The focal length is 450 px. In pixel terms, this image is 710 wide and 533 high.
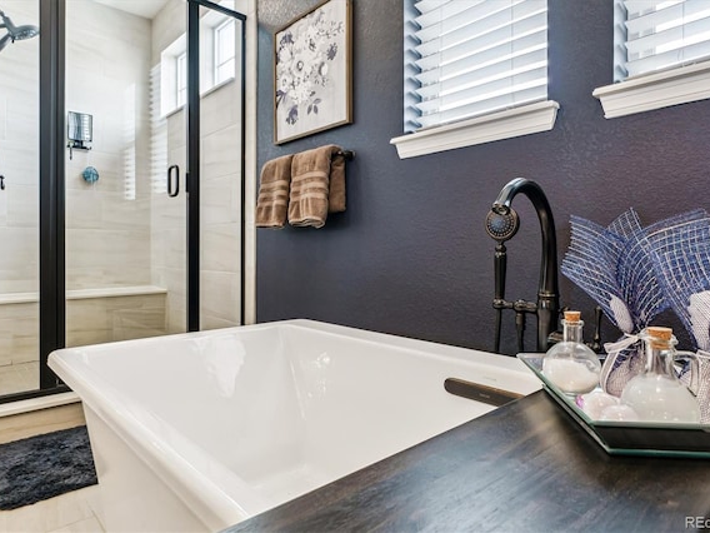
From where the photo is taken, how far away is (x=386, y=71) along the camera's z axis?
5.89ft

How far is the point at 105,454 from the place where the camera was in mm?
1125

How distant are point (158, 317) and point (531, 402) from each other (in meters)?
2.63

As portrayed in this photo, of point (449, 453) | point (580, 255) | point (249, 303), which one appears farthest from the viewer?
point (249, 303)

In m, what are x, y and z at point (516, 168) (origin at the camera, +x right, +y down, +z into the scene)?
(0.50, -0.31, 1.39)

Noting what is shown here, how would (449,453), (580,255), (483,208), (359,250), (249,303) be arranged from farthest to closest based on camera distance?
(249,303) → (359,250) → (483,208) → (580,255) → (449,453)

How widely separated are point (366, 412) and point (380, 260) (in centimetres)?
63

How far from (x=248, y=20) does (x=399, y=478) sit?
9.22 feet

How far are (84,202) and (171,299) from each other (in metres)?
0.80

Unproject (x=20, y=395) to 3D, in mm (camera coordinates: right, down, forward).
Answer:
(-1554, 602, 2138)

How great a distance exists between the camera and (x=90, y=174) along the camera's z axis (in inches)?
115

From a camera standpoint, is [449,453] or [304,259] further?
[304,259]

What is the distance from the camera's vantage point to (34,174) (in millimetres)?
2243

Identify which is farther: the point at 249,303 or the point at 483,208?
the point at 249,303

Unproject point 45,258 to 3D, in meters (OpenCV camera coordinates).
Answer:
(-1.50, -0.04, 2.23)

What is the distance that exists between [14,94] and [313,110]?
57.8 inches

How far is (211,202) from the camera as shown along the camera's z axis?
2.77 meters

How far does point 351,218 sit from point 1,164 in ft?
5.73

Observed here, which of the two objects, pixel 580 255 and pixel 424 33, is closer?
pixel 580 255

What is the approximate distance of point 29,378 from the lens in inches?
87.5

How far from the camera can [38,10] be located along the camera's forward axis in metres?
2.23

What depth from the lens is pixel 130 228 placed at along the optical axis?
3144 mm

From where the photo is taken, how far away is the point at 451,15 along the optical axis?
5.13ft
